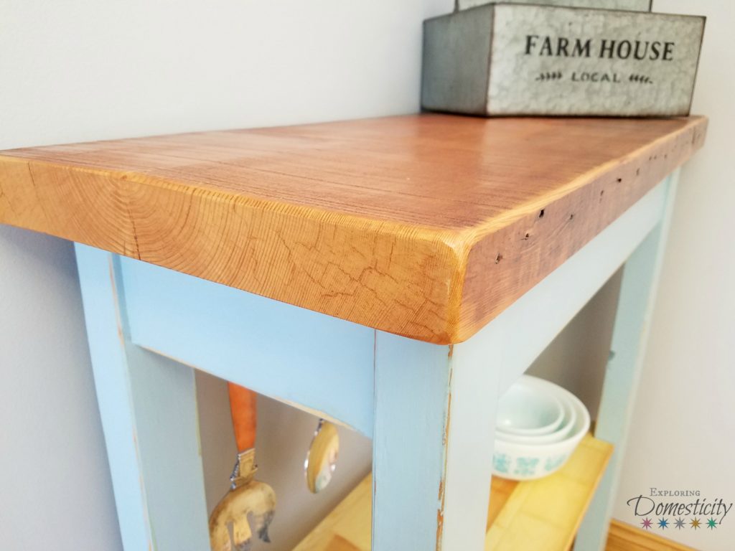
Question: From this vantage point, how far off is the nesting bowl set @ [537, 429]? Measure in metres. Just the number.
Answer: 1.151

